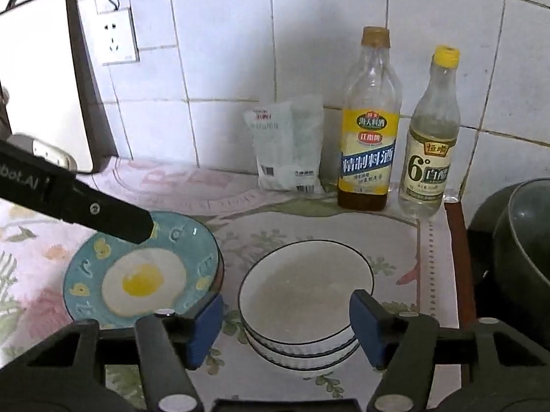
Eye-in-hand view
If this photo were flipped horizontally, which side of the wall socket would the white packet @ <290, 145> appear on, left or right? left
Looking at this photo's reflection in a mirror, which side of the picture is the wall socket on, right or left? right
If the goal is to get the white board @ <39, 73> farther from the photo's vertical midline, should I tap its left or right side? right
